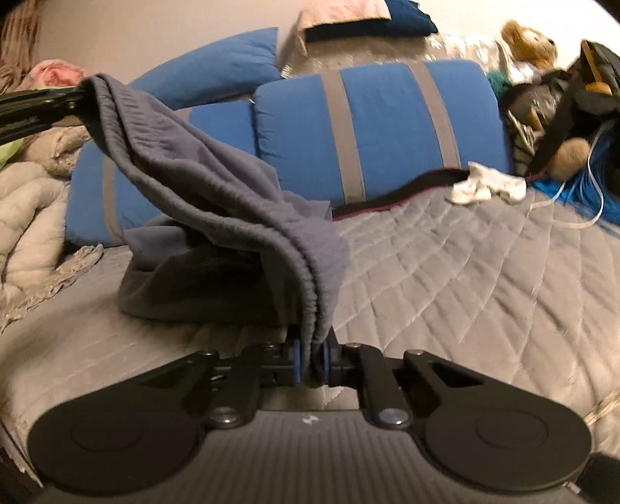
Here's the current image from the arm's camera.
please estimate depth for point (x=278, y=241)
(Unit: cm) Reply in plain English.
Answer: It's 10.2 centimetres away.
please estimate depth for point (x=456, y=254)
(Unit: cm) Reply in plain English.
Answer: It's 28.4 centimetres away.
please estimate depth for point (x=377, y=239)
(Unit: cm) Reply in plain English.
Answer: It's 38.3 centimetres away.
please estimate depth for point (x=523, y=244)
(Unit: cm) Reply in plain English.
Answer: It's 25.7 centimetres away.
please estimate depth for point (x=310, y=34)
(Unit: cm) Reply in plain English.
Answer: It's 56.3 centimetres away.
please estimate depth for point (x=379, y=66)
(Unit: cm) Reply in plain English.
Answer: It's 53.8 centimetres away.
Camera-to-point (x=370, y=113) range? (Unit: cm) Reply in plain English.
Answer: Around 53.0 centimetres.
Between point (x=379, y=66) and point (x=456, y=254), what's the distance? (Unit: cm) Reply in plain English.
Answer: Roughly 51.2 centimetres.
